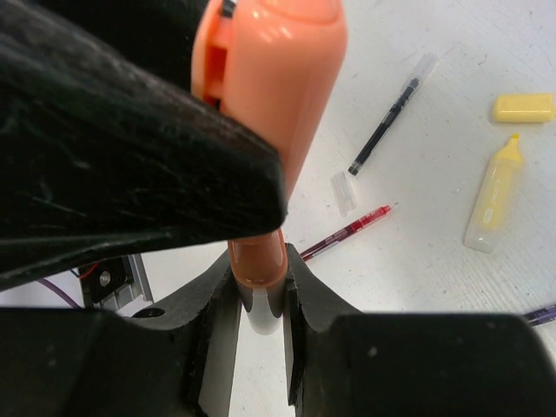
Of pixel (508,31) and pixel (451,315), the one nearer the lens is pixel (451,315).
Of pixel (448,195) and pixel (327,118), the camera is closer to pixel (448,195).
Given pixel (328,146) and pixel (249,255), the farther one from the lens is pixel (328,146).
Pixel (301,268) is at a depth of 11.3 centimeters.
